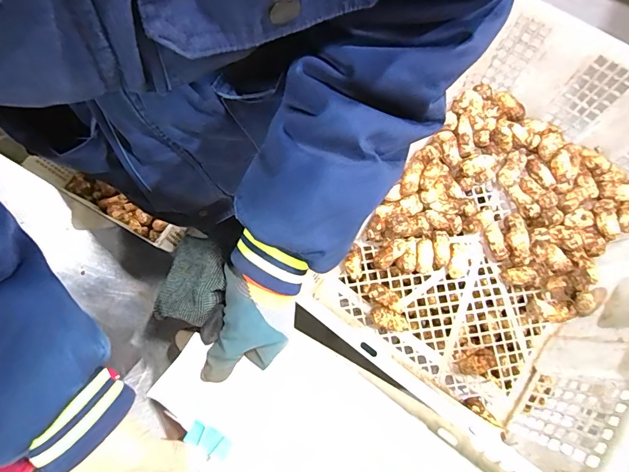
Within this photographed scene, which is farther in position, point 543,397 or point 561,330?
point 561,330

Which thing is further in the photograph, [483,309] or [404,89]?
[483,309]

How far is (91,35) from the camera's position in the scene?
14.2cm

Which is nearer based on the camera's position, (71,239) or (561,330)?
(71,239)

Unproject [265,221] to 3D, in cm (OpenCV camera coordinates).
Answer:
(-3.5, -1.1, 28.6)

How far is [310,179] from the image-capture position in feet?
0.901

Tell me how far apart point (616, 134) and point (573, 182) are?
88 mm

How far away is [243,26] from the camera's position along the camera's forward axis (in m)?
0.167

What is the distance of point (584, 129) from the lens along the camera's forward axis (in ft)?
1.911

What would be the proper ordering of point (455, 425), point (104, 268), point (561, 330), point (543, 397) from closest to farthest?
point (455, 425)
point (104, 268)
point (543, 397)
point (561, 330)

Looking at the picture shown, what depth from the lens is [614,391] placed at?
39.5 centimetres

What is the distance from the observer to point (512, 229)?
537 mm

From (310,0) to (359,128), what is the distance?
0.109 m

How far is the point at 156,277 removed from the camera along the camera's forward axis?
43.1cm

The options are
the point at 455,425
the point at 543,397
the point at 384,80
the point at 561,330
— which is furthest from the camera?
the point at 561,330

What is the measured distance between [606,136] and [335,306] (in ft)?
1.520

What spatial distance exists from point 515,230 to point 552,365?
0.177 m

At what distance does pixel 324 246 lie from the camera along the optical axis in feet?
0.919

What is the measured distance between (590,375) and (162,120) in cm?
50.7

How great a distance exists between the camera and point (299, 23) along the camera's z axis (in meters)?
0.177

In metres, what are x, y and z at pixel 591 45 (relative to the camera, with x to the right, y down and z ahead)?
(0.353, -0.243, 0.500)

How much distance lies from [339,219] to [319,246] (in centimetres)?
2.4

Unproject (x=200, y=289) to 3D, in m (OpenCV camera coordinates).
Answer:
(-0.097, 0.045, 0.332)
